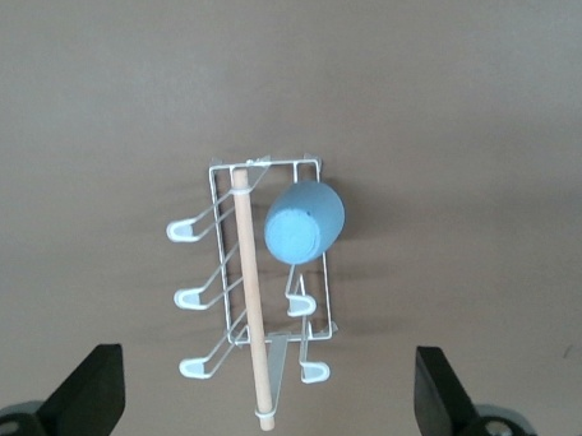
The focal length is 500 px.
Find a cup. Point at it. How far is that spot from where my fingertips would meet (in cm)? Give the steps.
Where the fingertips would meet: pixel (269, 375), depth ≈ 16.4 cm
Cup: pixel (303, 222), depth ≈ 44.8 cm
Forward = object depth - fingertip depth = 44.8 - 16.4 = 28.4 cm
Right of the fingertips ≈ 1.3 cm
Down from the fingertips ≈ -3.2 cm
Straight-line distance = √(forward² + right² + down²) = √(28.4² + 1.3² + (-3.2)²) = 28.6 cm
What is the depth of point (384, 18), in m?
0.57
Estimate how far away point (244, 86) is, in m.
0.59
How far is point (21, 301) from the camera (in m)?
0.65
